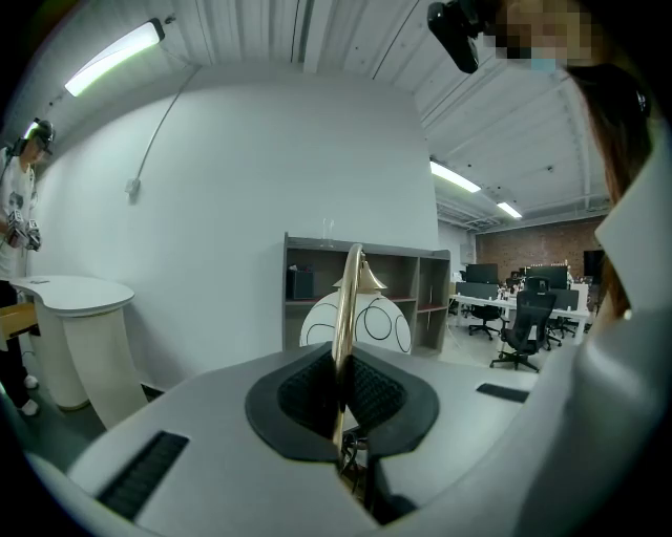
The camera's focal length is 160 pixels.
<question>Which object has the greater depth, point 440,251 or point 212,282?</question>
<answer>point 440,251</answer>
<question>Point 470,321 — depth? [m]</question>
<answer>2.984 meters</answer>
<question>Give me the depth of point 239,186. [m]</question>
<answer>0.662 meters</answer>
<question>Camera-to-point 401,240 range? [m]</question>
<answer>0.858 meters</answer>
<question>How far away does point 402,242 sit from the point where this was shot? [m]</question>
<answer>0.860 meters</answer>
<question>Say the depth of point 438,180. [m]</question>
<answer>2.431 meters</answer>
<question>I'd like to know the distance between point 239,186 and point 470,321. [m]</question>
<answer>4.720 meters</answer>
